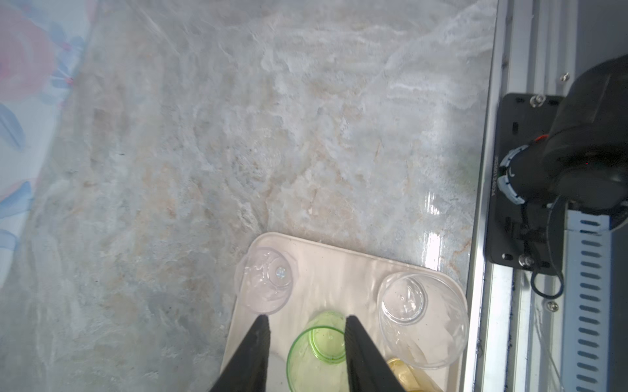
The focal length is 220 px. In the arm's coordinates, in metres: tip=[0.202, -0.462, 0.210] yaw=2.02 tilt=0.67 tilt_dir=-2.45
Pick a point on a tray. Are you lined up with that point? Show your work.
Tray: pixel (339, 264)
Going straight down, the gripper lands at: (338, 270)
Error right in the image ≈ 0.001 m
Error up in the image ≈ 0.007 m
Image right, in the arm's axes = (cos(yaw), sin(yaw)) = (cos(2.02), sin(2.02)) = (-0.434, 0.901)
Image up, in the arm's axes = (-sin(yaw), cos(yaw)) = (-0.901, -0.434)
Move = error right × image right + error up × image up = 0.001 × (-0.434, 0.901) + 0.007 × (-0.901, -0.434) = (-0.007, -0.002) m
Target = tip + move = (0.202, -0.462) + (-0.007, -0.002) = (0.195, -0.464) m
Length of the move = √((-0.007)² + (-0.002)²) = 0.007 m
Lined up (within 0.02 m)? 0.007 < 0.02, so yes
